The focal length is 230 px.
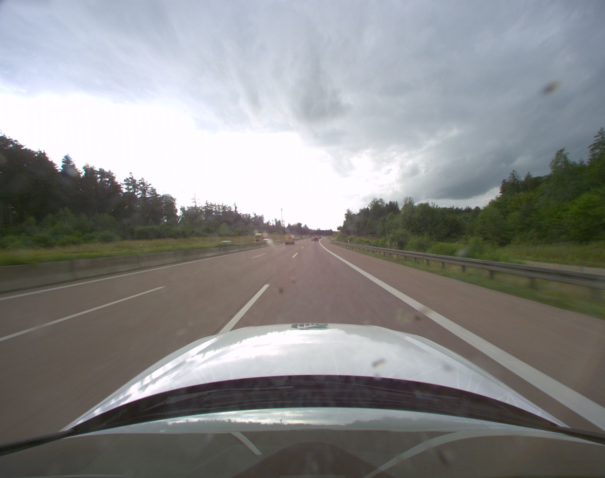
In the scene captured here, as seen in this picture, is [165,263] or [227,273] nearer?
[227,273]

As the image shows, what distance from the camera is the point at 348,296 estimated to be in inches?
232

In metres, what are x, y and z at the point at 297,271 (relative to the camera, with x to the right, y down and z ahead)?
(-0.44, 1.57, 10.62)

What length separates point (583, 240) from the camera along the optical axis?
27.0 metres

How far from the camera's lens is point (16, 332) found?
3829 millimetres

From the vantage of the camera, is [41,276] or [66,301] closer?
[66,301]

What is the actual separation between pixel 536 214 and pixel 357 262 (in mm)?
34937

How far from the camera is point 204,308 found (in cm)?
508

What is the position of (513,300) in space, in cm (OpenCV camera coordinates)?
(488, 146, 534)

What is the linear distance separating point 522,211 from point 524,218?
6876 mm

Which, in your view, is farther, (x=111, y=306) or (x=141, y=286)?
(x=141, y=286)

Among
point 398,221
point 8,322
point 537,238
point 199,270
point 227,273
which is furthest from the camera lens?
point 398,221

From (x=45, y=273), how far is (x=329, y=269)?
11.1 meters

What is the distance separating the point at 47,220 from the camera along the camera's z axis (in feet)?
198

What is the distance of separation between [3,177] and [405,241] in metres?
103

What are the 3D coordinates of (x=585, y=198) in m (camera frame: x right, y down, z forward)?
(33.96, -4.71, 27.61)

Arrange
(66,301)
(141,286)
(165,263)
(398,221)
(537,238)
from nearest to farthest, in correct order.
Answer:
1. (66,301)
2. (141,286)
3. (165,263)
4. (537,238)
5. (398,221)

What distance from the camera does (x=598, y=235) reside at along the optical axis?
25.6 m

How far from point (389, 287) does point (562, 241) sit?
36.7 metres

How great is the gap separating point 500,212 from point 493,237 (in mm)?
10485

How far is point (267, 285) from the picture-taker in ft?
24.9

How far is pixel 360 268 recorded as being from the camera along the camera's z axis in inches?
447

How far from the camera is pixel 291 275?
31.1ft
